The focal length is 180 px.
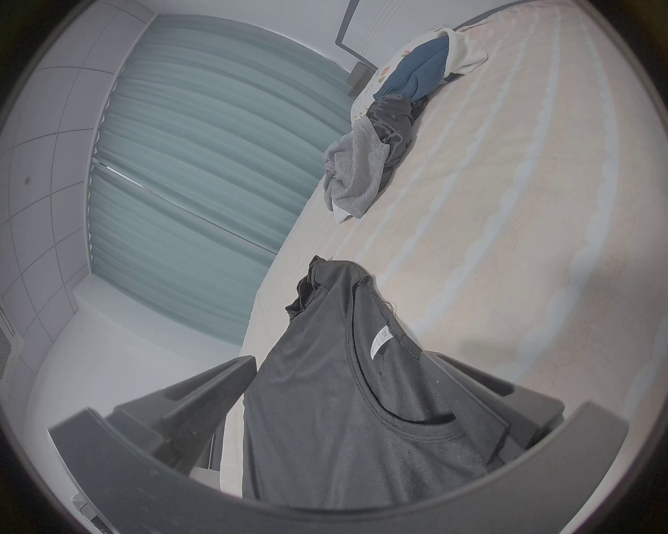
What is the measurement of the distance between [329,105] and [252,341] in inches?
68.29

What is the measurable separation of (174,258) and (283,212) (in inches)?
51.04

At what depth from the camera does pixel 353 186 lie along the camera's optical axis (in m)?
0.294

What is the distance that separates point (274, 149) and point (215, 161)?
50.5 cm

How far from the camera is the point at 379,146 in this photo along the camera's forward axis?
0.939 feet

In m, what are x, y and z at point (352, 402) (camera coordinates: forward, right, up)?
(0.160, 0.020, -0.140)

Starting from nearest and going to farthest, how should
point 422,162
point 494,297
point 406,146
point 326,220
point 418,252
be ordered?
point 494,297 < point 418,252 < point 422,162 < point 406,146 < point 326,220

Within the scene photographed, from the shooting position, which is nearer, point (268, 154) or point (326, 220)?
point (326, 220)

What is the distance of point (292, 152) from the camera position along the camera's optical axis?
126.5 cm

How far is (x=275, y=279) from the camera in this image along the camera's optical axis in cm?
91.0

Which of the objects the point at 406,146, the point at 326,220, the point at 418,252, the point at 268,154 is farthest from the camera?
the point at 268,154

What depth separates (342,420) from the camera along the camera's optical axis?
0.515 ft

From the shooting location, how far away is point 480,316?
0.102m

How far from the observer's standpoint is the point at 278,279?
814mm

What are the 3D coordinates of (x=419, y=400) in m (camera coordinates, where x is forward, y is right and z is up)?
(0.109, 0.065, -0.100)

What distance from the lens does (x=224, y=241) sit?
153.4cm

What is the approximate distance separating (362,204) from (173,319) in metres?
2.848

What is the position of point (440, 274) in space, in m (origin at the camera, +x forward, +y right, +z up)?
(0.145, 0.095, -0.006)

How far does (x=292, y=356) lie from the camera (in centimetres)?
31.9

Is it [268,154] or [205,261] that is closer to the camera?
[268,154]

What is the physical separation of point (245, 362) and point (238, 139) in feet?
5.412

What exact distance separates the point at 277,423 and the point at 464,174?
466 millimetres

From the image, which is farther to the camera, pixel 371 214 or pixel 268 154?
pixel 268 154
